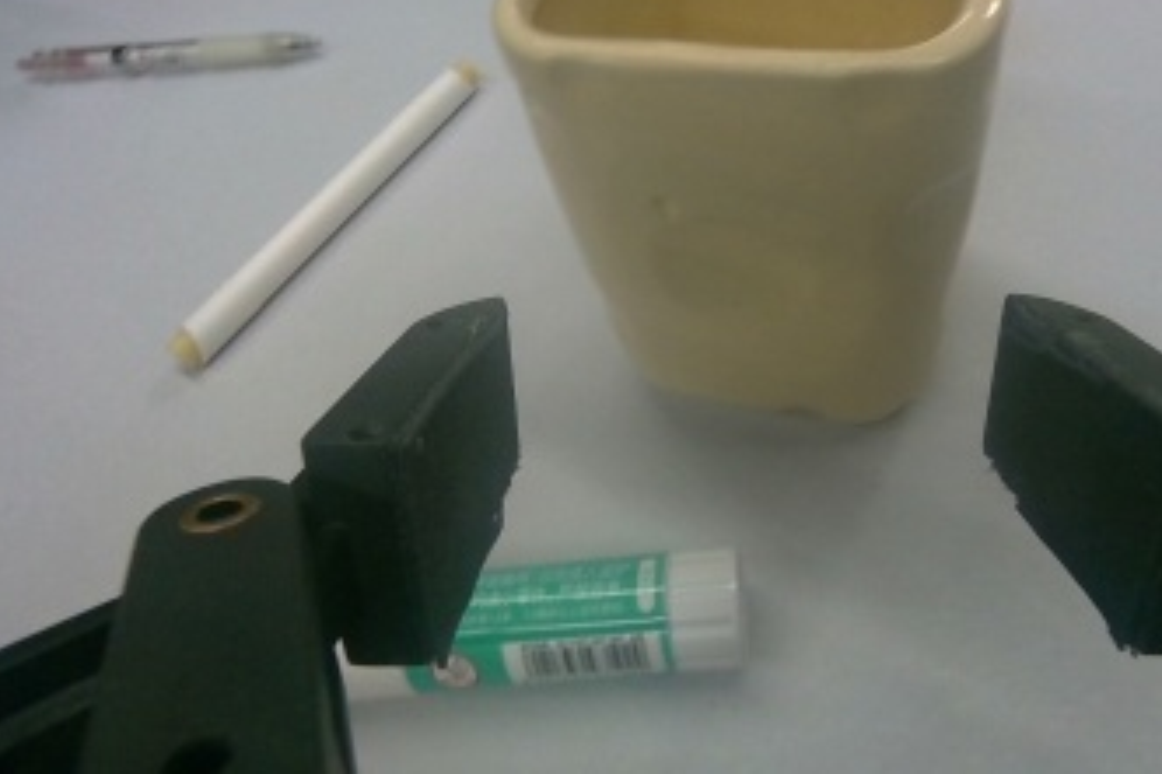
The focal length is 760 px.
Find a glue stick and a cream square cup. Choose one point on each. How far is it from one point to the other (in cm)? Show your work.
Glue stick: pixel (635, 614), depth ≈ 15.1 cm
Cream square cup: pixel (754, 68), depth ≈ 10.8 cm
Difference in the image plane ≈ 9.5 cm
Depth difference = 15.1 - 10.8 = 4.3 cm
Straight-line distance = √(difference in the image plane² + depth difference²) = √(9.5² + 4.3²) = 10.4 cm
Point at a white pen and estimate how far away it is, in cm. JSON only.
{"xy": [271, 47], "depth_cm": 32.2}
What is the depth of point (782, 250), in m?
0.137
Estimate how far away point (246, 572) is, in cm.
6.0
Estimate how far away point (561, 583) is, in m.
0.157
